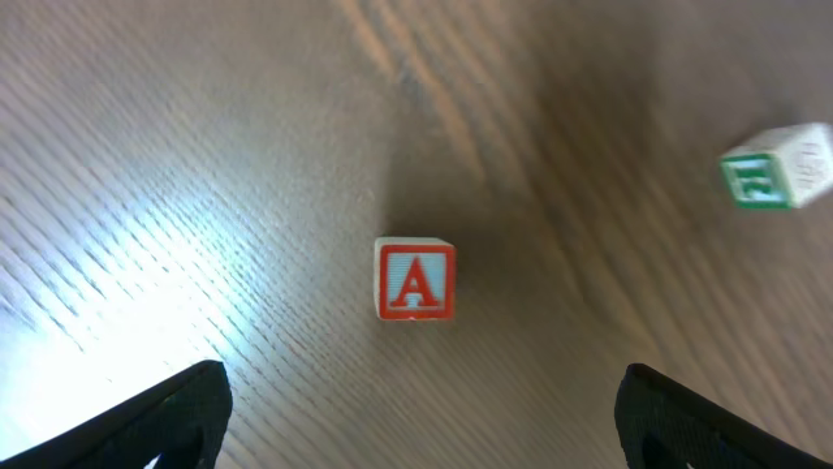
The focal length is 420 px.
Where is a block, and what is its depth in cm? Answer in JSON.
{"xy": [414, 266], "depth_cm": 16.6}
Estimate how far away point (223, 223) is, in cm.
18.2
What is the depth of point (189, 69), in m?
0.174
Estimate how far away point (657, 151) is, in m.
0.213
